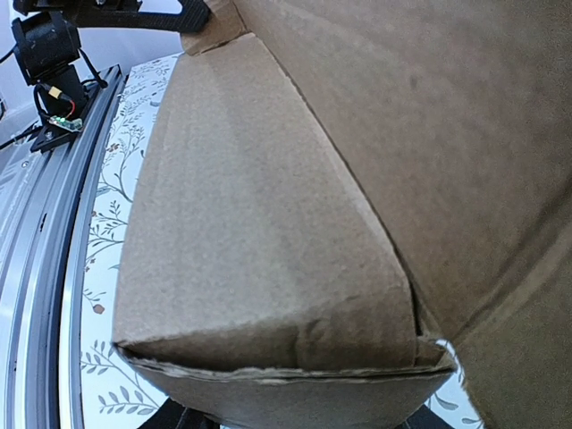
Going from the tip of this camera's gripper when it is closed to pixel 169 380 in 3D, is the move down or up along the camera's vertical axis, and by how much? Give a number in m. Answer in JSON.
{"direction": "up", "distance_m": 0.024}

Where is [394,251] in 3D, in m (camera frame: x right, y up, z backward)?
(0.018, -0.006, -0.048)

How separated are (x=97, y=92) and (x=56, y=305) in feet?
1.20

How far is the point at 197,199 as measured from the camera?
62 mm

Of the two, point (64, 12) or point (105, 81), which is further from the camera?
point (105, 81)

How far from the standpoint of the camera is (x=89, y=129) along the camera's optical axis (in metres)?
0.30

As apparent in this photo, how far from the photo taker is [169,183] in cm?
6.7

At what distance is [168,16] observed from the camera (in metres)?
0.13

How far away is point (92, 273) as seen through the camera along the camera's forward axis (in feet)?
0.53

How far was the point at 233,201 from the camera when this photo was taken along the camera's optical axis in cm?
6.0

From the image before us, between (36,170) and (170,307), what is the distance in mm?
333

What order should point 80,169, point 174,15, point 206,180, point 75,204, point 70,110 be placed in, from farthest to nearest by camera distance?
point 70,110 → point 80,169 → point 75,204 → point 174,15 → point 206,180

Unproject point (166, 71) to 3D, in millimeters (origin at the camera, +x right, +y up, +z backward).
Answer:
(-187, 219, -415)

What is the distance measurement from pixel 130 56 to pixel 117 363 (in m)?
0.59

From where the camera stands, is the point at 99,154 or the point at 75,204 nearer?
the point at 75,204

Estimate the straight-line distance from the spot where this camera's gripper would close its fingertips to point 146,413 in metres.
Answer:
0.07

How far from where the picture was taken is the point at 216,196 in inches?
2.43

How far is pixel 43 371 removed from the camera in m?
0.12

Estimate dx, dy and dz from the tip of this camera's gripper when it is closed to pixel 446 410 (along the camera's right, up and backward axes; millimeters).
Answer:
(67, -32, -6)

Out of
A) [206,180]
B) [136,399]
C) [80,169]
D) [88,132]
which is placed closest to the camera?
[206,180]

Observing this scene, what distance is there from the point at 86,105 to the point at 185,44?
0.30 m

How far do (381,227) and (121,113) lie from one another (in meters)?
0.37

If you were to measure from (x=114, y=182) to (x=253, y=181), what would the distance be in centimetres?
20.9

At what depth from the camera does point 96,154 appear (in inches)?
10.34

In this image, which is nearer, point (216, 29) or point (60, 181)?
point (216, 29)

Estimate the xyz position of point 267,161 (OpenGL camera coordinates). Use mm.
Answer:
(-4, 11, -67)

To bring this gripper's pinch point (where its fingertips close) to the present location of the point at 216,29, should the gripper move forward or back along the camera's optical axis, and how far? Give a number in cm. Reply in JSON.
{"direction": "forward", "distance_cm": 5.0}
